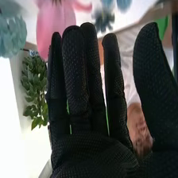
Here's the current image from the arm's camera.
What's the camera depth reading for the surface at [137, 98]? I need it in m. Leave out the unit.

0.68

what is distance of the surface at [139, 134] to the camera
I need it in m. Leave out the unit.

0.65

I want the one farther from the camera, the surface at [10, 93] or the surface at [25, 109].

surface at [25, 109]

quick q: the surface at [28, 94] under 1 metre from the cam?

No.

From this vantage point, how far off is the surface at [37, 81]? I need it in m. Leave out the unit.

2.43

How far does the camera sit from the surface at [33, 76]? I need it in m. Leave out the unit.

2.37

